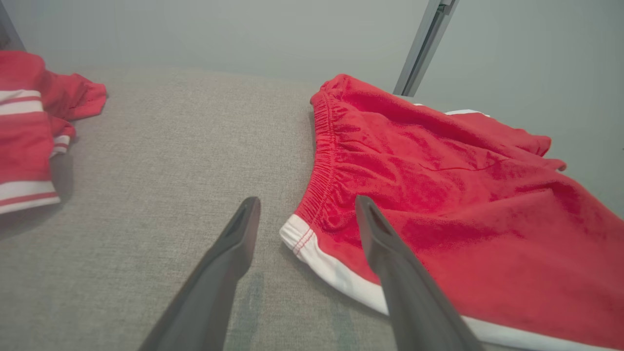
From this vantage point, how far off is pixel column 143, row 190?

166 mm

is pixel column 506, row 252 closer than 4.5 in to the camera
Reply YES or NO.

NO

